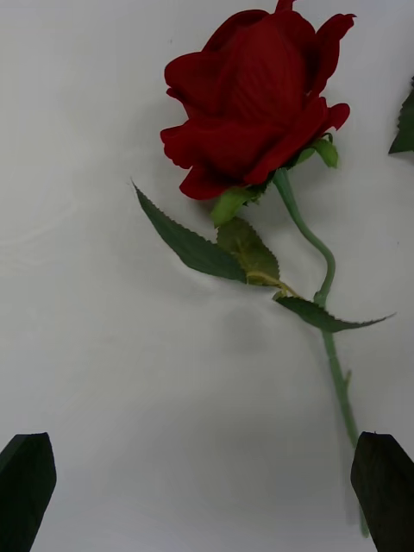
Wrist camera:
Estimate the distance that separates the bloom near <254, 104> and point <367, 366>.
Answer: 175 millimetres.
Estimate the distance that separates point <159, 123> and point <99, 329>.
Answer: 123 millimetres.
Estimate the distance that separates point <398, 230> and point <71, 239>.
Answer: 196 millimetres.
